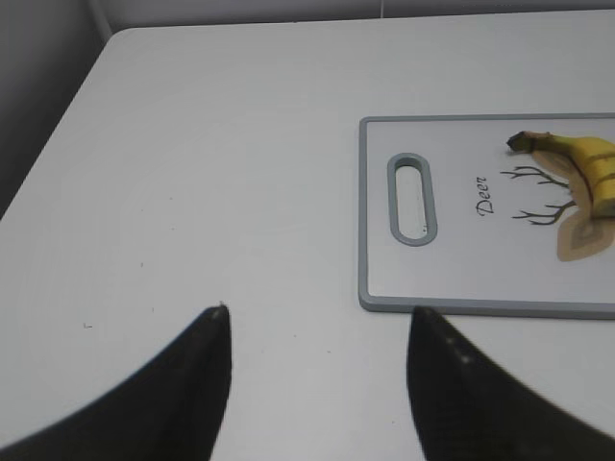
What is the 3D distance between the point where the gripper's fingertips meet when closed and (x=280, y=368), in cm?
23.7

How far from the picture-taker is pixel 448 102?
522 mm

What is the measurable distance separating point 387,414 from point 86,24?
66.2 cm

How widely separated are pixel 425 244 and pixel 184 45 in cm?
44.2

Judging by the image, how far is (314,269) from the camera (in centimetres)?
39.5

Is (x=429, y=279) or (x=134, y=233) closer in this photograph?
(x=429, y=279)

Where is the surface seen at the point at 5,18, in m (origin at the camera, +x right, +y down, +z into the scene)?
(-0.343, -0.222, 0.533)

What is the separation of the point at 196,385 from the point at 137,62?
61.6cm

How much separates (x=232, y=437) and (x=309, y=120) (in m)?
0.330

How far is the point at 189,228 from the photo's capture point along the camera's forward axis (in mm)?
434

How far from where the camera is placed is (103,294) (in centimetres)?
39.5

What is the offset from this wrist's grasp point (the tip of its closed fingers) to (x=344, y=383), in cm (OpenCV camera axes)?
(2.2, 8.5, 21.2)

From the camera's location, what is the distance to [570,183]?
42.8 centimetres

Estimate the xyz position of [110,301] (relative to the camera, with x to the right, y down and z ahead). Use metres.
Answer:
(-0.163, 0.070, 0.390)

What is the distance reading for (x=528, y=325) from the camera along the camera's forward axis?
0.352 metres

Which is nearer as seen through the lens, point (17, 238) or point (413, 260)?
point (413, 260)

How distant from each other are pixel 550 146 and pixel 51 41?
0.603m

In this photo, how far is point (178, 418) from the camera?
0.254 feet

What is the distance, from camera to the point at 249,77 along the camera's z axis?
583 millimetres

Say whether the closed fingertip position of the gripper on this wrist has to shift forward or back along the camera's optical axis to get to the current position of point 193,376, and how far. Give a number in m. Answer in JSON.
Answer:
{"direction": "back", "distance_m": 0.034}

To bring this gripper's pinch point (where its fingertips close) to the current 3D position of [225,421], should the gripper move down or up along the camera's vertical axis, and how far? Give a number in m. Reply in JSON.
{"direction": "down", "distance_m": 0.107}

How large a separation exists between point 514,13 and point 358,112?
0.285 metres

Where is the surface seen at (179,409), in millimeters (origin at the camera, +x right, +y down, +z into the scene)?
(-21, 32, 78)

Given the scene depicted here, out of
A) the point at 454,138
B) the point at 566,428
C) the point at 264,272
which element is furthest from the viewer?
the point at 454,138

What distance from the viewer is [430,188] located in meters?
0.435

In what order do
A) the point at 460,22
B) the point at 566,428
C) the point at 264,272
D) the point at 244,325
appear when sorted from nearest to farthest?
the point at 566,428, the point at 244,325, the point at 264,272, the point at 460,22

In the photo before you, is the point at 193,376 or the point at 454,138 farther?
the point at 454,138
